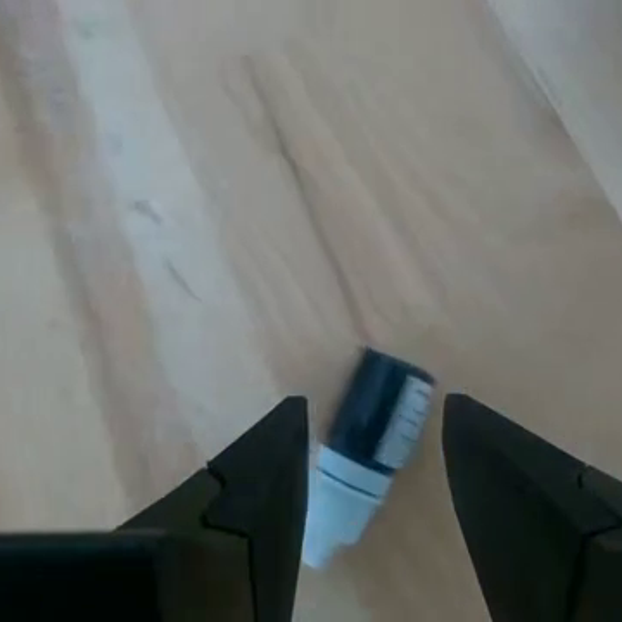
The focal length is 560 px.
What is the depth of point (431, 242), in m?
0.14
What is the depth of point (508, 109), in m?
0.14
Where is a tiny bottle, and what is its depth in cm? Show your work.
Position in the image: (363, 455)
Edge pixels: (312, 565), (406, 363)
Apparent span = √((406 - 312)² + (565 - 363)²) = 223 px
Real span ≈ 5.1 cm
Distance from the camera = focal length · real span / apparent span = 560 · 5.1 / 223 = 12.8 cm
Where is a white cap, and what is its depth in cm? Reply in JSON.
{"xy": [348, 486], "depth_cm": 11.7}
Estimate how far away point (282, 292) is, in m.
0.14
